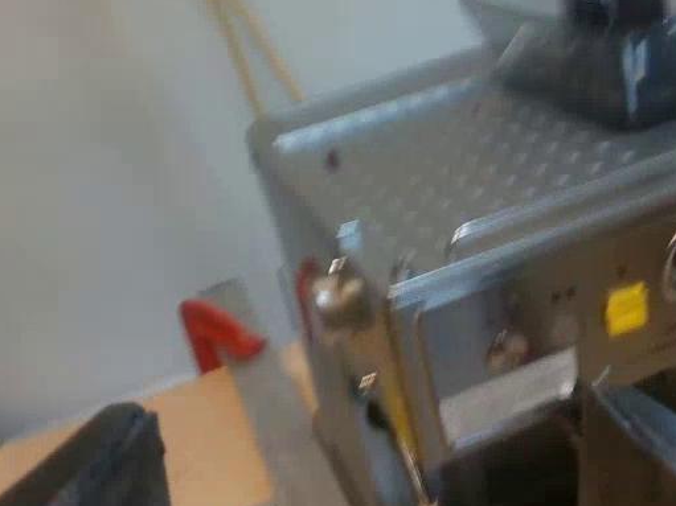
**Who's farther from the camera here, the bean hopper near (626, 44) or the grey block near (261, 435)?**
the grey block

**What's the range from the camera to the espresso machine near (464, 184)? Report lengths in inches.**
about 15.4 in

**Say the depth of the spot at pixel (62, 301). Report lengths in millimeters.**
about 865 mm

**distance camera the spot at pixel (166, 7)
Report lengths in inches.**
about 30.9 in

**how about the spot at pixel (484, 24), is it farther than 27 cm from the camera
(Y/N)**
Y

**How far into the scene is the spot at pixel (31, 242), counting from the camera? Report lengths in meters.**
about 0.838 m

